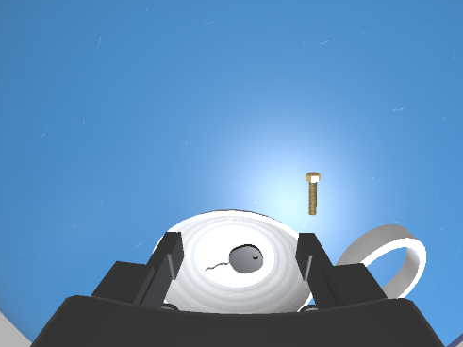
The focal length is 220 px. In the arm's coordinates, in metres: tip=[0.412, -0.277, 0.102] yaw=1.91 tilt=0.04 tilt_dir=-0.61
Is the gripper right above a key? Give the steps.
Key: pixel (239, 260)
Going straight down, the gripper lands at: (241, 216)
Error right in the image ≈ -0.002 m
Error up in the image ≈ -0.044 m
Image right, in the arm's axes = (cos(yaw), sin(yaw)) = (cos(1.91), sin(1.91)) = (-0.333, 0.943)
Image up, in the arm's axes = (-sin(yaw), cos(yaw)) = (-0.943, -0.333)
Move = error right × image right + error up × image up = -0.002 × (-0.333, 0.943) + (-0.044) × (-0.943, -0.333) = (0.042, 0.013) m
Target = tip + move = (0.412, -0.277) + (0.042, 0.013) = (0.454, -0.264) m
Distance to move = √(0.042² + 0.013²) = 0.044 m
Lined up (within 0.02 m)? 0.044 ≥ 0.02, so no
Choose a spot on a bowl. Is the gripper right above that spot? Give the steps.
Bowl: pixel (231, 285)
Going straight down, the gripper lands at: (241, 216)
Error right in the image ≈ -0.010 m
Error up in the image ≈ -0.075 m
Image right, in the arm's axes = (cos(yaw), sin(yaw)) = (cos(1.91), sin(1.91)) = (-0.333, 0.943)
Image up, in the arm's axes = (-sin(yaw), cos(yaw)) = (-0.943, -0.333)
Move = error right × image right + error up × image up = -0.010 × (-0.333, 0.943) + (-0.075) × (-0.943, -0.333) = (0.074, 0.016) m
Target = tip + move = (0.412, -0.277) + (0.074, 0.016) = (0.486, -0.261) m
Distance to move = √(0.074² + 0.016²) = 0.076 m
Lined up (within 0.02 m)? 0.076 ≥ 0.02, so no
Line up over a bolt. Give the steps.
Bolt: pixel (312, 191)
Going straight down, the gripper lands at: (241, 216)
Error right in the image ≈ 0.047 m
Error up in the image ≈ 0.014 m
Image right, in the arm's axes = (cos(yaw), sin(yaw)) = (cos(1.91), sin(1.91)) = (-0.333, 0.943)
Image up, in the arm's axes = (-sin(yaw), cos(yaw)) = (-0.943, -0.333)
Move = error right × image right + error up × image up = 0.047 × (-0.333, 0.943) + 0.014 × (-0.943, -0.333) = (-0.029, 0.040) m
Target = tip + move = (0.412, -0.277) + (-0.029, 0.040) = (0.383, -0.237) m
Distance to move = √((-0.029)² + 0.040²) = 0.049 m
Lined up already (within 0.02 m)? 0.049 ≥ 0.02, so no
